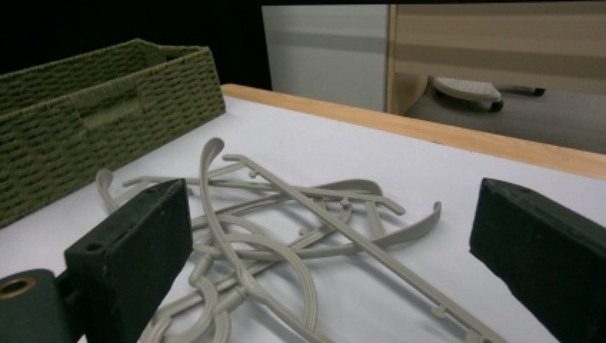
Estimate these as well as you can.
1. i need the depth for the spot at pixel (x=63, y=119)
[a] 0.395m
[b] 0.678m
a
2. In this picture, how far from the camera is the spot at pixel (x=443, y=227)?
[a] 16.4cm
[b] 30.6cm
b
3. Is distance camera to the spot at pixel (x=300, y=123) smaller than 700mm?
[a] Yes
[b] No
a
